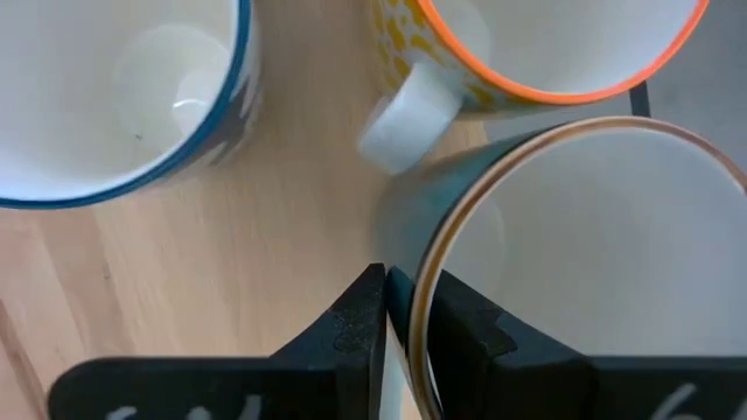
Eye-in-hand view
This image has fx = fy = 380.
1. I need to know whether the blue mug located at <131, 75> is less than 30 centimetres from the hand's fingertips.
Yes
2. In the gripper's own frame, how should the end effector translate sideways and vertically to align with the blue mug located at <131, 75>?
Left: 12.0 centimetres / up: 5.4 centimetres
